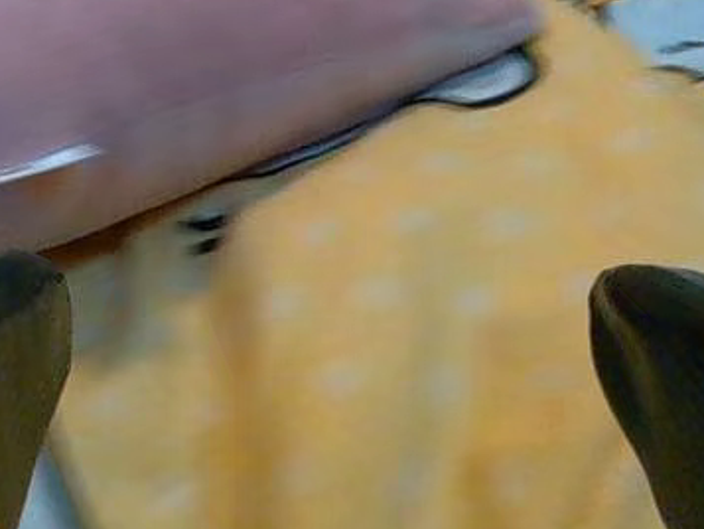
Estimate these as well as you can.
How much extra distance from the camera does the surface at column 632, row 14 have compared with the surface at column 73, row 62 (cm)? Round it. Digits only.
29
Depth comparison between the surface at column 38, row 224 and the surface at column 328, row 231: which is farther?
surface at column 328, row 231
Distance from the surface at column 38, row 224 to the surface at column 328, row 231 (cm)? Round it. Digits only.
9
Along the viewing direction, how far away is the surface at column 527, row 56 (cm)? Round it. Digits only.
31
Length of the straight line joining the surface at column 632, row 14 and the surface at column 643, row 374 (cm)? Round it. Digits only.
46
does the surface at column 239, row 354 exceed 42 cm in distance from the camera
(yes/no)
No
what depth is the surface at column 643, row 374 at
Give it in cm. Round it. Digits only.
10
